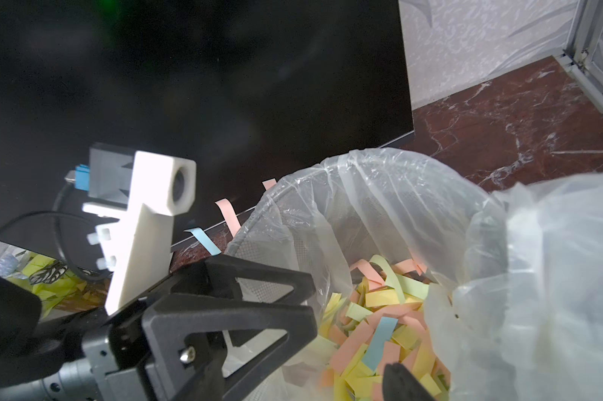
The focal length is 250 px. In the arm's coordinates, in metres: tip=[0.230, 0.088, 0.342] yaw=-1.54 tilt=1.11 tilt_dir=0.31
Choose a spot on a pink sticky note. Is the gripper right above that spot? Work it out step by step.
Pink sticky note: at (228, 214)
Spot straight below the gripper: (423, 395)
Gap right in the image: about -0.203 m
Gap up in the image: about 0.221 m
Image right, in the arm's axes = (cos(yaw), sin(yaw)) = (cos(-1.54), sin(-1.54)) = (0.031, -1.000)
Image up, in the arm's axes = (-sin(yaw), cos(yaw)) = (1.000, 0.031)
Move = gap right * image right + gap up * image up = -0.203 * (0.031, -1.000) + 0.221 * (1.000, 0.031) = (0.215, 0.210) m
Target = tip + move = (0.230, 0.088) + (0.215, 0.210) = (0.445, 0.298) m
Length of the move = sqrt(0.215^2 + 0.210^2) = 0.301 m
Lined up (within 0.02 m)? 0.301 >= 0.02, so no
